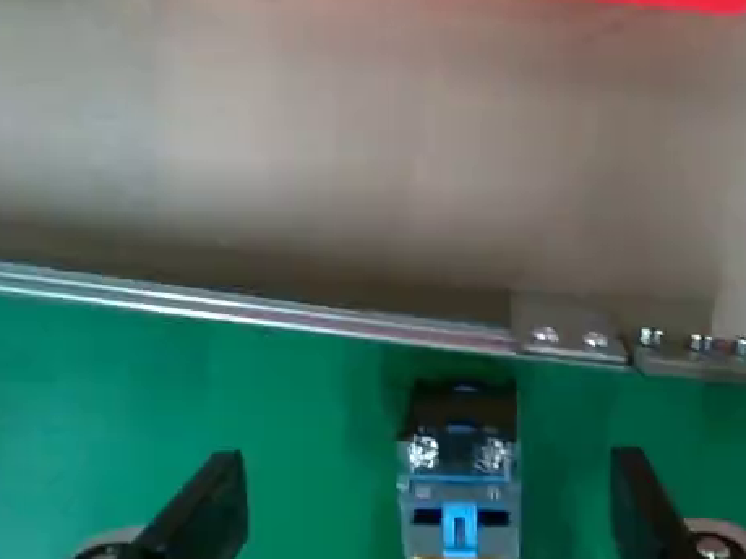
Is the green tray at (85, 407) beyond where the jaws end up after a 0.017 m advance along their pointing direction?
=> Yes.
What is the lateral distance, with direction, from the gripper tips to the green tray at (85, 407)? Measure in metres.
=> Left: 0.110 m.
